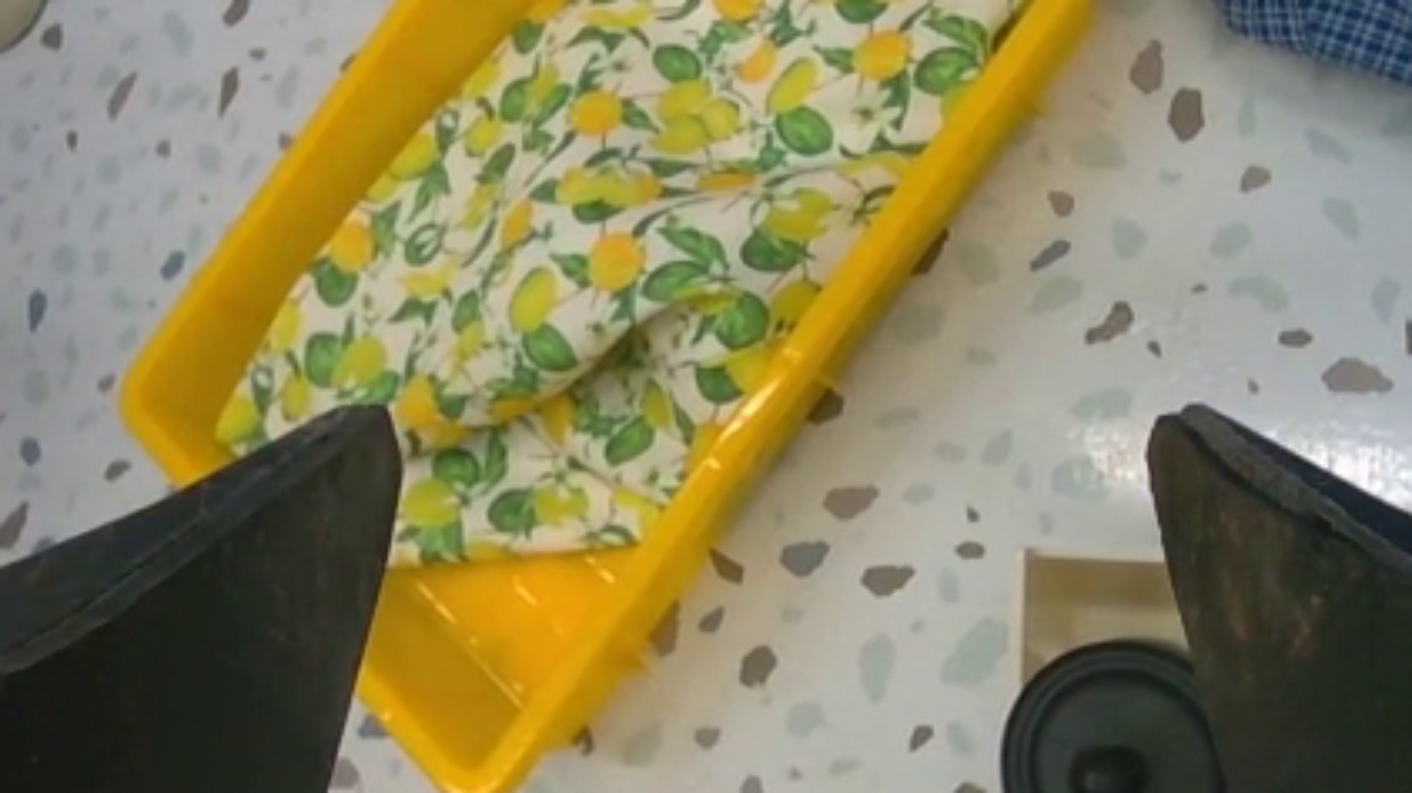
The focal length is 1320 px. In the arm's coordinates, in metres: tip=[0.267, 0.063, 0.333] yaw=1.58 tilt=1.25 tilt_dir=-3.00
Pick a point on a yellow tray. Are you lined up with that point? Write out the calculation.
Yellow tray: pixel (496, 657)
Going straight down, the gripper lands at: (1148, 625)
Error right in the image ≈ -0.244 m
Error up in the image ≈ -0.006 m
Image right, in the arm's axes = (cos(yaw), sin(yaw)) = (cos(1.58), sin(1.58)) = (-0.009, 1.000)
Image up, in the arm's axes = (-sin(yaw), cos(yaw)) = (-1.000, -0.009)
Move = error right × image right + error up × image up = -0.244 × (-0.009, 1.000) + (-0.006) × (-1.000, -0.009) = (0.008, -0.244) m
Goal = tip + move = (0.267, 0.063) + (0.008, -0.244) = (0.275, -0.181) m
Distance to move = √(0.008² + (-0.244)²) = 0.244 m
Lined up (within 0.02 m)? 0.244 ≥ 0.02, so no
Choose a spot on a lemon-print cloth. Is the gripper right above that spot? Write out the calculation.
Lemon-print cloth: pixel (587, 255)
Going straight down, the gripper lands at: (1148, 625)
Error right in the image ≈ -0.172 m
Error up in the image ≈ 0.126 m
Image right, in the arm's axes = (cos(yaw), sin(yaw)) = (cos(1.58), sin(1.58)) = (-0.009, 1.000)
Image up, in the arm's axes = (-sin(yaw), cos(yaw)) = (-1.000, -0.009)
Move = error right × image right + error up × image up = -0.172 × (-0.009, 1.000) + 0.126 × (-1.000, -0.009) = (-0.124, -0.173) m
Goal = tip + move = (0.267, 0.063) + (-0.124, -0.173) = (0.143, -0.110) m
Distance to move = √((-0.124)² + (-0.173)²) = 0.213 m
Lined up (within 0.02 m)? 0.213 ≥ 0.02, so no
